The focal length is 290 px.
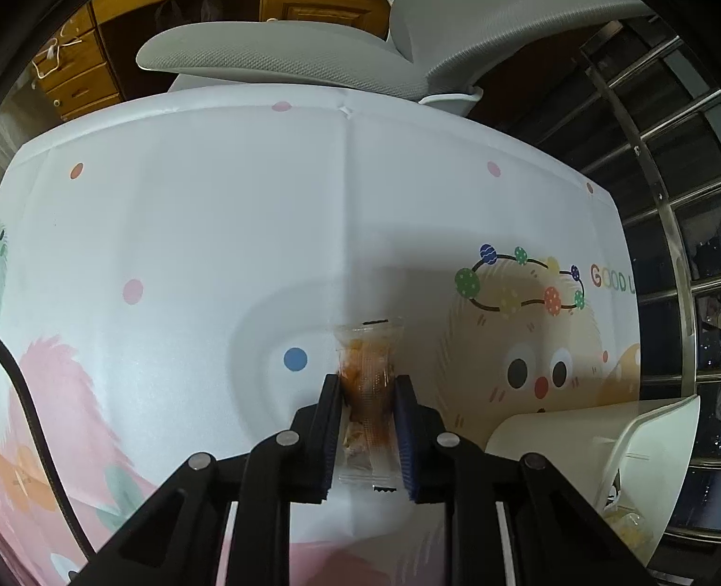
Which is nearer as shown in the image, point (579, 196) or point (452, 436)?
point (452, 436)

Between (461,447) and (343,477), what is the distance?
71 mm

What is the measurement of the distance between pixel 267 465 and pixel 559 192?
0.277 metres

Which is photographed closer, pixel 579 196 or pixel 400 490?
pixel 400 490

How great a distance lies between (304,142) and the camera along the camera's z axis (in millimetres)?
147

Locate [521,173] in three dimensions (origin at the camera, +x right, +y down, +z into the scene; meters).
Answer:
(0.126, -0.096, 0.189)

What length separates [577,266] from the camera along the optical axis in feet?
0.613

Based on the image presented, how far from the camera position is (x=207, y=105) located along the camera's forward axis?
0.452 ft

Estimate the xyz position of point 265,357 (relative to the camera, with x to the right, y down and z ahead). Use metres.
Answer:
(-0.042, 0.028, 0.122)

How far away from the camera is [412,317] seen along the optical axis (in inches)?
5.59

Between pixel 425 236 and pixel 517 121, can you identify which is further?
pixel 517 121

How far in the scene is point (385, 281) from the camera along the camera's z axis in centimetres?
14.2

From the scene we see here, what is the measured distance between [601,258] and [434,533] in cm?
26.5

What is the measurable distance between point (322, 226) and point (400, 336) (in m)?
0.066

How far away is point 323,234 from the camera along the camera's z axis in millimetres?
139

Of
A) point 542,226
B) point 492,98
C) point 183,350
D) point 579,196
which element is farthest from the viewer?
point 492,98

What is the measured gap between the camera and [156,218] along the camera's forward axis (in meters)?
0.120

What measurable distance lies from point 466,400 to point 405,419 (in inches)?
2.70

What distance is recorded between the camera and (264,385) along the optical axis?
0.119 m

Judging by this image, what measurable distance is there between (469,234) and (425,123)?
85mm

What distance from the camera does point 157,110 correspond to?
0.130 metres

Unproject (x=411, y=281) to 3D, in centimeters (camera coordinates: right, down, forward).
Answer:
(2.6, -0.6, 14.6)

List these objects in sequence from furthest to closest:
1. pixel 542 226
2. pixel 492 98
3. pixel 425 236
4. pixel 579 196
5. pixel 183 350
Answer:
pixel 492 98 > pixel 579 196 > pixel 542 226 > pixel 425 236 > pixel 183 350
